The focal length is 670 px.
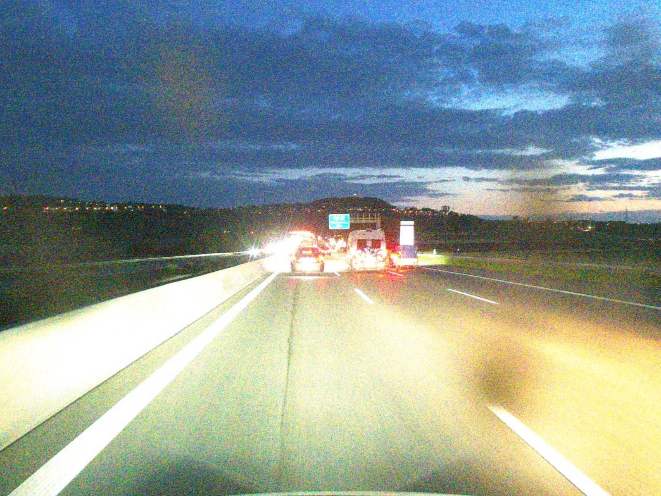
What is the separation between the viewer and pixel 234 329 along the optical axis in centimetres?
1235

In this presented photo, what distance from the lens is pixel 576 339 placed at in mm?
11135

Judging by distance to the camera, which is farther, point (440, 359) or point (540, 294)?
point (540, 294)

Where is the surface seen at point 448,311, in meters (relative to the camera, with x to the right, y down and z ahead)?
(2.77, 1.43, 15.81)

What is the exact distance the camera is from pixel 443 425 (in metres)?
5.77

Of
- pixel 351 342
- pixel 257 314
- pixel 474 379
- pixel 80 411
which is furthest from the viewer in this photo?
pixel 257 314

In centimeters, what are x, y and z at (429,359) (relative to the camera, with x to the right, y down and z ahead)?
(137, 146, 922)

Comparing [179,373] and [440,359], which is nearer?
[179,373]

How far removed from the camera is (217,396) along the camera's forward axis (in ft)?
22.3

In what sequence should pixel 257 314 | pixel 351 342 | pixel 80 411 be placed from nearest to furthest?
1. pixel 80 411
2. pixel 351 342
3. pixel 257 314

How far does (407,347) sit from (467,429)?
4603 mm

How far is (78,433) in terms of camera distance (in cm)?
546

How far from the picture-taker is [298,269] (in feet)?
109

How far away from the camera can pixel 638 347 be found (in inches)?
404

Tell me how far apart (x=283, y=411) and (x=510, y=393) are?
2.50 m

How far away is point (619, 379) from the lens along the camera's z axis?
787 cm

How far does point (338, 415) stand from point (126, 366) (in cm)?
334

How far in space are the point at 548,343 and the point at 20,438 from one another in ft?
26.3

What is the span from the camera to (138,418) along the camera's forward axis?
5.90 meters

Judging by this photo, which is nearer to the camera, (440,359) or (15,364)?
(15,364)

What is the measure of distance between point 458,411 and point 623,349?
4.85 meters

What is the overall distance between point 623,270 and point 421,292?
38.6ft

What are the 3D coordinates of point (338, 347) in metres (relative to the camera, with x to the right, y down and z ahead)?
(0.12, 1.45, 10.18)
